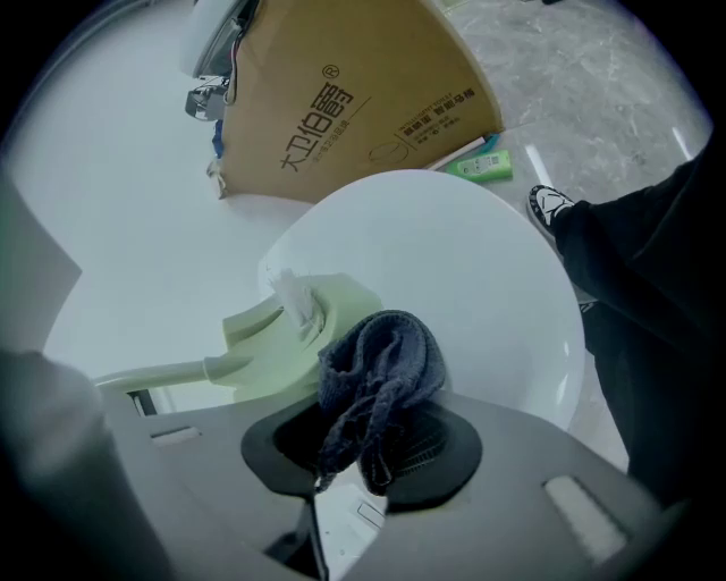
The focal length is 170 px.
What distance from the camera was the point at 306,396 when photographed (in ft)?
0.246

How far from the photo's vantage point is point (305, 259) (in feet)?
0.780

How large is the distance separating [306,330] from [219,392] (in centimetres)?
74.1

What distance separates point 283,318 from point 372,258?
0.090 metres

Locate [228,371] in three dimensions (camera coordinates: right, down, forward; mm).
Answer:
(-107, 60, 108)

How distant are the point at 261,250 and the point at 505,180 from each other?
892 mm

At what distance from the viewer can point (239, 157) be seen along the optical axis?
0.374m

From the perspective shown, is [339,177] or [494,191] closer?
[494,191]

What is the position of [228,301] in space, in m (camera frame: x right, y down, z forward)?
(-0.515, 0.022, 0.552)

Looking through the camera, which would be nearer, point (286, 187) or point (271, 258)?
point (271, 258)

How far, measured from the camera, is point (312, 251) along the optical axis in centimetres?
21.9

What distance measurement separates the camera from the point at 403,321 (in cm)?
9.7

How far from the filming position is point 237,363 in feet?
0.365

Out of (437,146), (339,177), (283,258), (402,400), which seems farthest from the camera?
(339,177)

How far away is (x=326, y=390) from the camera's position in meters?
0.072

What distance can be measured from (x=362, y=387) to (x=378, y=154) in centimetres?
65.6

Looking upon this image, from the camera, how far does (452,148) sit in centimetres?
43.7
